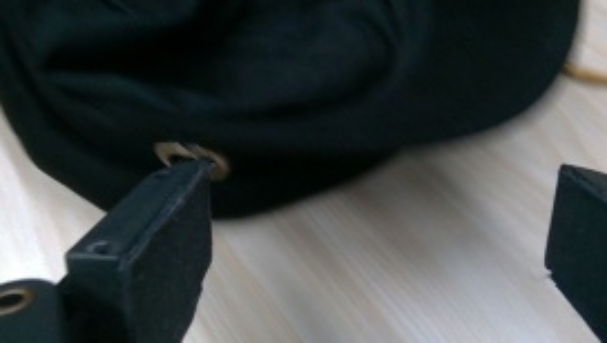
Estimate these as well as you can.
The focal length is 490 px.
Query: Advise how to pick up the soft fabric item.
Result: Pinch a fold of fabric gently.
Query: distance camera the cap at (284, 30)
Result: 21.6 cm
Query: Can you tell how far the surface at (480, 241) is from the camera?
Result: 18.5 cm
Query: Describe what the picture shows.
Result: A dark fabric cap with a metal eyelet lies on a pale wood-grain surface, with black gripper fingers at the edges of the view.
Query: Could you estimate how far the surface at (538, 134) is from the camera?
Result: 21.2 cm
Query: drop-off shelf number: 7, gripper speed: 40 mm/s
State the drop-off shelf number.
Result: 7
